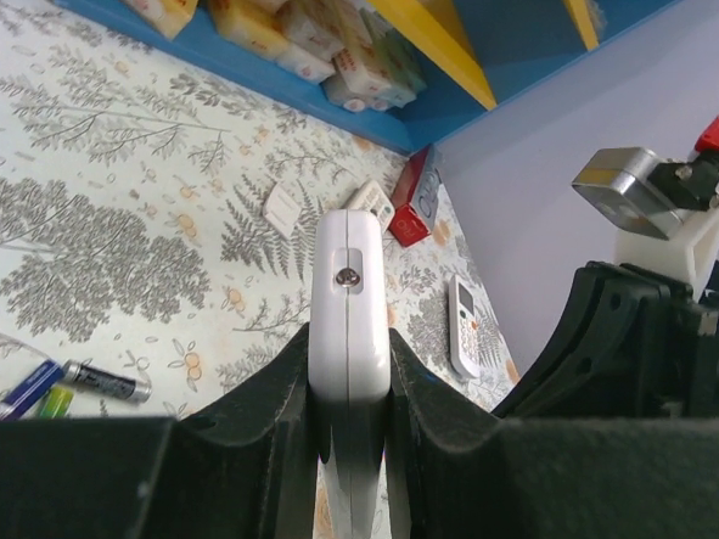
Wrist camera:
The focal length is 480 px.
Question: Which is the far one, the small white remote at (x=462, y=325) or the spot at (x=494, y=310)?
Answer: The spot at (x=494, y=310).

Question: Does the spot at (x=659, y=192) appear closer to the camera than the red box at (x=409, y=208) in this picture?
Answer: Yes.

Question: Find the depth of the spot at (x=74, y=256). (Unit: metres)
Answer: 0.249 m.

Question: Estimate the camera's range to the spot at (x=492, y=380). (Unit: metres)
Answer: 0.642 m.

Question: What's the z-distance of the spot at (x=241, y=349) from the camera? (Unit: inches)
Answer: 12.4 in.

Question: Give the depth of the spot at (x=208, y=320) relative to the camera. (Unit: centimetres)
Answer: 30.4 cm.

